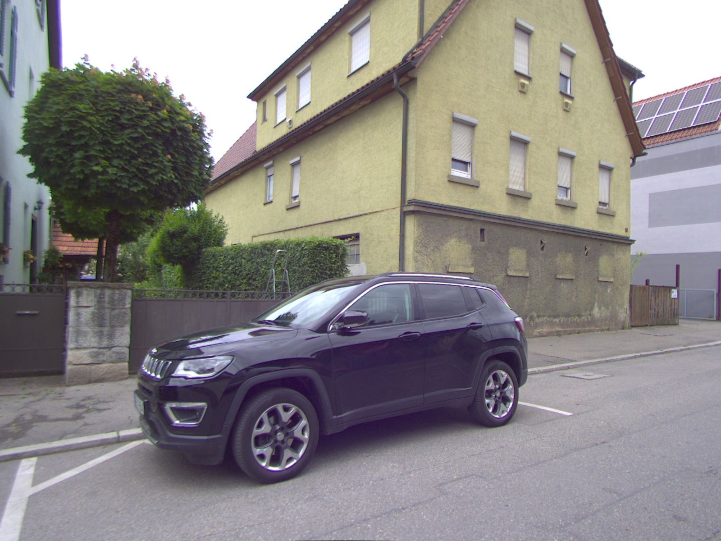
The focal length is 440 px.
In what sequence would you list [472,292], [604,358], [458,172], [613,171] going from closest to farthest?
1. [472,292]
2. [604,358]
3. [458,172]
4. [613,171]

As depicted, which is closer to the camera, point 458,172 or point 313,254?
point 313,254

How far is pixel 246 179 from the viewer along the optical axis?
714 inches

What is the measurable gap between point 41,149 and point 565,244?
42.0 ft

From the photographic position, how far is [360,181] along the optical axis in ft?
37.0

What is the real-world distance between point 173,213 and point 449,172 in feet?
29.7

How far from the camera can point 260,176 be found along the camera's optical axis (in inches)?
669

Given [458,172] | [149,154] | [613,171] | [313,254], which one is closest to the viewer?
[149,154]

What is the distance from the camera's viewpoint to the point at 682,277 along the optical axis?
2116cm

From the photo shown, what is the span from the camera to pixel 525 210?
480 inches

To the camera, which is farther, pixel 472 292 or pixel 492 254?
pixel 492 254

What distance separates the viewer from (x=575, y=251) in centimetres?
1362

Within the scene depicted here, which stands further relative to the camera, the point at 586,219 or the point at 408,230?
the point at 586,219

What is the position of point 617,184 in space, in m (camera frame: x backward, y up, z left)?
(-15.01, 2.74, -8.48)

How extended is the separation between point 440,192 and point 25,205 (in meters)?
10.1

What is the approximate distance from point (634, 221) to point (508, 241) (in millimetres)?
14996

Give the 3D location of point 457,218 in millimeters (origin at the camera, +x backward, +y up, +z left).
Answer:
(-10602, 1185, -2289)

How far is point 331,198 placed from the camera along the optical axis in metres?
12.4

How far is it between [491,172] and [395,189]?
9.34ft

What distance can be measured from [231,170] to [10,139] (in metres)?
10.7

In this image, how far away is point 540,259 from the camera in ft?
41.2

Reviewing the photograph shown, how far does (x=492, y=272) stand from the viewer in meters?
11.4

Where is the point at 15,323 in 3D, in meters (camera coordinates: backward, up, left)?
(-6.55, -0.78, 5.23)
